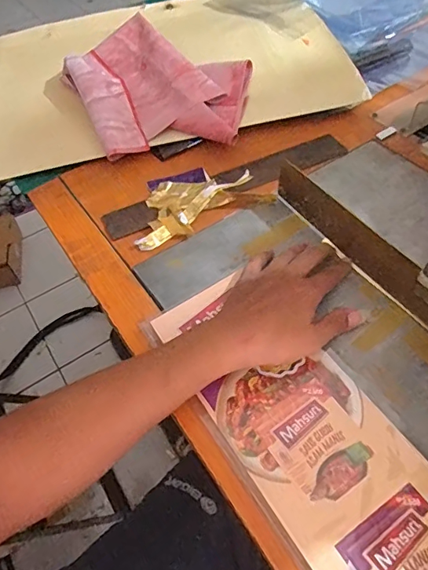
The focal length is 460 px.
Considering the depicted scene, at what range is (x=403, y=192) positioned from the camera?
585 mm

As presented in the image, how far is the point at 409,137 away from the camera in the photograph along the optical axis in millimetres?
652

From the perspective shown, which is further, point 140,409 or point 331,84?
point 331,84

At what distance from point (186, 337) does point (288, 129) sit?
0.393 m

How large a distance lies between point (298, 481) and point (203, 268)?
245mm

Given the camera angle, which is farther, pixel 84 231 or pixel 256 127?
pixel 256 127

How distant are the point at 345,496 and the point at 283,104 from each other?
1.763ft

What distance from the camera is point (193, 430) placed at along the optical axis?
41.5 cm

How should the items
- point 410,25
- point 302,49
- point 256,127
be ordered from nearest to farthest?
point 256,127 → point 302,49 → point 410,25

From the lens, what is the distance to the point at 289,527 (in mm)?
367

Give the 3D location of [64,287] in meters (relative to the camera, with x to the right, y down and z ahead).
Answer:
(-0.524, 0.008, 1.625)

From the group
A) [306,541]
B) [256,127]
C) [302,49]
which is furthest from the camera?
[302,49]

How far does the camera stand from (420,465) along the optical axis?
1.253ft

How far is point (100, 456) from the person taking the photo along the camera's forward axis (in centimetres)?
39.9

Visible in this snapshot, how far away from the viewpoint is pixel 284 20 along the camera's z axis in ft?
2.631

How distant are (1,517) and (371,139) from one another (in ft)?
2.050

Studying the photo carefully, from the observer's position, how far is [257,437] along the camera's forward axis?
16.01 inches

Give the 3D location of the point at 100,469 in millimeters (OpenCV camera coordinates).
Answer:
(-96, 156, 406)

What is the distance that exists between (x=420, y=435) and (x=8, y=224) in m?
1.658

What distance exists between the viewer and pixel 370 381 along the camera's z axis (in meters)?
0.436

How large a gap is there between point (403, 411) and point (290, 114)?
1.476 feet

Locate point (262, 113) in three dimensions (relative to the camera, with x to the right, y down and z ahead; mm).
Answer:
(72, -255, 676)
